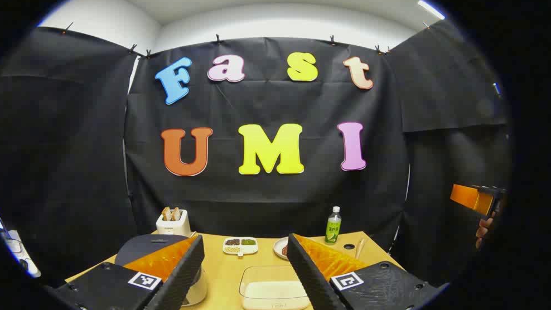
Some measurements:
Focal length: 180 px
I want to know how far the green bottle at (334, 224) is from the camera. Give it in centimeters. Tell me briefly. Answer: Roughly 71.5 centimeters from the viewpoint.
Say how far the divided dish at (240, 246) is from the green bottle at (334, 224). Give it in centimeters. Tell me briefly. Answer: roughly 43.8 centimeters
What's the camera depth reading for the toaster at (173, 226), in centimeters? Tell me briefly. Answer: Close to 58.6 centimeters.
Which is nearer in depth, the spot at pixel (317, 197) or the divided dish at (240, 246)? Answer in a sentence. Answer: The divided dish at (240, 246) is closer.
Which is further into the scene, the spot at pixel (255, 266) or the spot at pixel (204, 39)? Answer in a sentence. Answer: I'd go with the spot at pixel (204, 39).
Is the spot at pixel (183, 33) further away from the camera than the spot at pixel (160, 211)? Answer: Yes
